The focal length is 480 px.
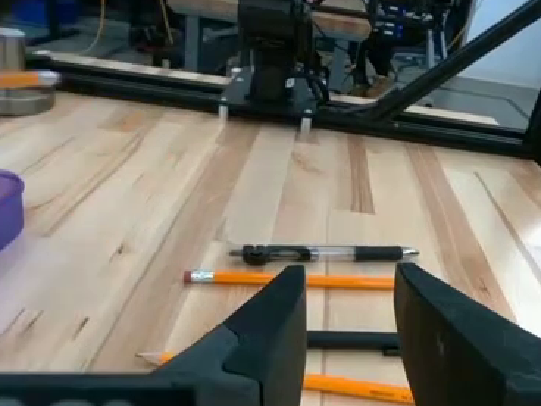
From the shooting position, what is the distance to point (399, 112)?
1.971 ft

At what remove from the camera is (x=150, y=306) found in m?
0.296

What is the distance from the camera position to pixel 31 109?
553 mm

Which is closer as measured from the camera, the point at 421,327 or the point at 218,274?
the point at 421,327

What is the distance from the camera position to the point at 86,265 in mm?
326

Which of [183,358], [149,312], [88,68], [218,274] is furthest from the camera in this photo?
[88,68]

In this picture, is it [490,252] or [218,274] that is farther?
[490,252]

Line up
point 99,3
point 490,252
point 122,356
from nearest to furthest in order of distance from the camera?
point 122,356 → point 490,252 → point 99,3

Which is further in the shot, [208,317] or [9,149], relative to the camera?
[9,149]

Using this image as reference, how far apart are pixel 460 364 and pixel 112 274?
28.4cm

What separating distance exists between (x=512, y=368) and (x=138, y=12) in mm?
3985

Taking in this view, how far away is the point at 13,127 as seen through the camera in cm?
51.7

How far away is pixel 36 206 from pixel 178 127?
8.61 inches

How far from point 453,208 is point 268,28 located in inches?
11.54

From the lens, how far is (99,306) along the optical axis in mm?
293

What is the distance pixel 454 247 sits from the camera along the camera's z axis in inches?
15.27

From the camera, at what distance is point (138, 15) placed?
143.68 inches

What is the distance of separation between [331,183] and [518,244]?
0.183 m

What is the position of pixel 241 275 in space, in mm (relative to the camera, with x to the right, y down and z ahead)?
(-18, 49, 323)

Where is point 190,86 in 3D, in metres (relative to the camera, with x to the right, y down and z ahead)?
(-0.109, -0.161, 0.668)

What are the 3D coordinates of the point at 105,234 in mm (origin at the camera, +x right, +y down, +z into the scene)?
(-120, 23, 360)

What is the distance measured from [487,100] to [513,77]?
0.397 m

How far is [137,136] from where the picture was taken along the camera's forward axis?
0.533 m
